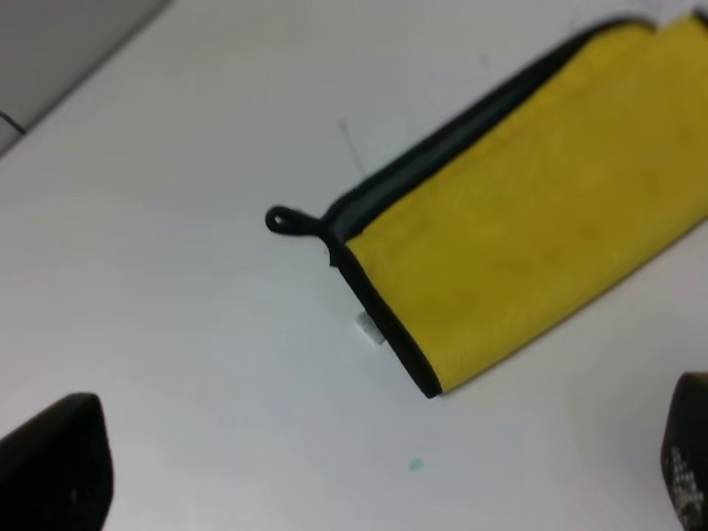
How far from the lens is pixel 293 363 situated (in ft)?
1.483

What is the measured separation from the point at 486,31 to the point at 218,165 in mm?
224

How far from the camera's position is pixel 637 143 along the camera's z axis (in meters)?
0.436

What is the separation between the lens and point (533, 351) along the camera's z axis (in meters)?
0.429

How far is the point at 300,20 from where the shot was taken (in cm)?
54.1

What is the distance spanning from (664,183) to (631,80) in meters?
0.077

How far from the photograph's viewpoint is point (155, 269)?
0.491m

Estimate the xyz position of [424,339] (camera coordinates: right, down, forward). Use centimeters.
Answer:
(4.4, 4.7, 41.2)

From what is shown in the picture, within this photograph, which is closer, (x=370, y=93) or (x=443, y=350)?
(x=443, y=350)

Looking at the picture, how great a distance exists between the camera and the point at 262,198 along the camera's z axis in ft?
1.629

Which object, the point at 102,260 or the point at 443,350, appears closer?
the point at 443,350

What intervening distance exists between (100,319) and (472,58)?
33.2cm

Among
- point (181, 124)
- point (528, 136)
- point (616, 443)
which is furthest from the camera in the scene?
point (181, 124)

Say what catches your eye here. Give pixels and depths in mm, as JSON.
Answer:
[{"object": "tiny white tag", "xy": [367, 328], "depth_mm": 452}]

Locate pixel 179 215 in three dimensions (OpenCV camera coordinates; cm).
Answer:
(-12.9, -3.5, 50.3)

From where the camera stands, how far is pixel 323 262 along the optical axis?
0.472 metres

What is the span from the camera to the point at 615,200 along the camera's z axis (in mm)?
428

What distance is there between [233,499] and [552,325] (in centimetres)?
23.0
